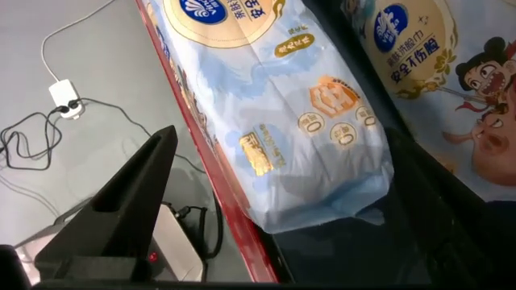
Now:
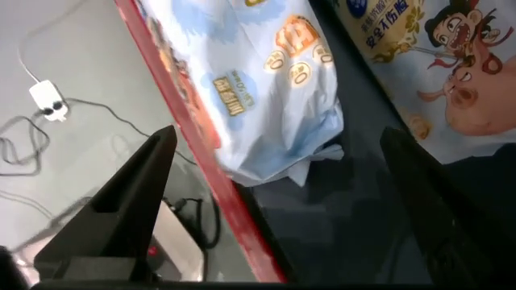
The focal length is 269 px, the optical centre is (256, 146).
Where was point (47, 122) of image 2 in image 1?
[62, 120]
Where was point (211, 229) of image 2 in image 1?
[213, 238]
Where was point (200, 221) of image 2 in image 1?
[203, 230]
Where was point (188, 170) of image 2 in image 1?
[194, 176]
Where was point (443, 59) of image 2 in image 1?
[472, 102]
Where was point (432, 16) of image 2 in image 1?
[464, 60]
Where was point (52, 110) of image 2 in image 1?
[68, 109]
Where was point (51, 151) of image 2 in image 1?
[62, 147]
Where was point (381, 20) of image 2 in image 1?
[409, 57]
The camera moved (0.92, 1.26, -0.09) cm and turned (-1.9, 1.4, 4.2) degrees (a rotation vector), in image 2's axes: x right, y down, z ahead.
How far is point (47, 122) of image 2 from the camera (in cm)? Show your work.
Same point in image 1: (62, 120)
Lens distortion: small
With the camera's turn undone = (62, 120) rotated by (1.9, -1.4, -4.2) degrees = (49, 125)
Parallax in y = 125 − 122 = 3 px, too small to triangulate
Depth ≈ 108.6 cm
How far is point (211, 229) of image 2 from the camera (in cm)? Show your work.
Same point in image 1: (213, 238)
Lens distortion: small
With the camera's turn undone = (213, 238) rotated by (1.9, -1.4, -4.2) degrees = (213, 232)
Parallax in y = 232 − 229 = 3 px, too small to triangulate
Depth ≈ 100.5 cm
